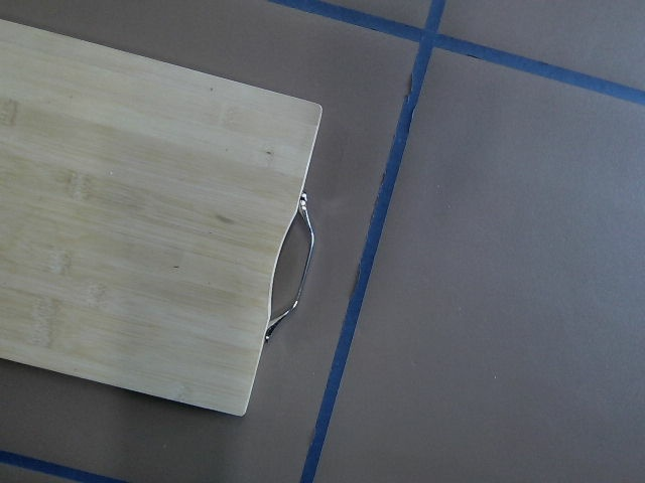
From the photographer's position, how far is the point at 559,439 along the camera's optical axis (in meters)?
0.37

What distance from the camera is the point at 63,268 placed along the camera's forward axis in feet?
1.11

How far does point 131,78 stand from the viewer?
0.34 meters

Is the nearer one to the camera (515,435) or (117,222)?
(117,222)

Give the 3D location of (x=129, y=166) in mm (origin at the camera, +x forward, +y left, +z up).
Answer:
(336, 140, 53)

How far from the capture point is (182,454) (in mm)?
360

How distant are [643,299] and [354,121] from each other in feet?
0.89

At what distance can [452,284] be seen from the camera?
363 mm

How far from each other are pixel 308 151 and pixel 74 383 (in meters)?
0.25

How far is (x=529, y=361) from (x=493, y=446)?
0.07 meters

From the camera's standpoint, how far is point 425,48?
35.2 centimetres

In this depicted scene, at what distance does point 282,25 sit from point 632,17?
0.27m

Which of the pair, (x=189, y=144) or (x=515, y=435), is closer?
(x=189, y=144)

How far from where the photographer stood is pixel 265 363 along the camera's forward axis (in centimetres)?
36.0

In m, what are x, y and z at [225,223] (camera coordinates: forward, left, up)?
(0.341, 0.071, 0.012)

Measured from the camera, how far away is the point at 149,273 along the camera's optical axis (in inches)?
13.41

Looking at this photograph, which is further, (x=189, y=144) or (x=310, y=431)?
(x=310, y=431)

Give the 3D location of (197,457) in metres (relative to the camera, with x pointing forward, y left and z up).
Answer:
(0.361, 0.098, -0.169)

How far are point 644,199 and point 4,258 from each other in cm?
48.7

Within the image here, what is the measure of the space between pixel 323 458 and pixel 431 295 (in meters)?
0.15

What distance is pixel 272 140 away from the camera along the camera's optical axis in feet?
1.12
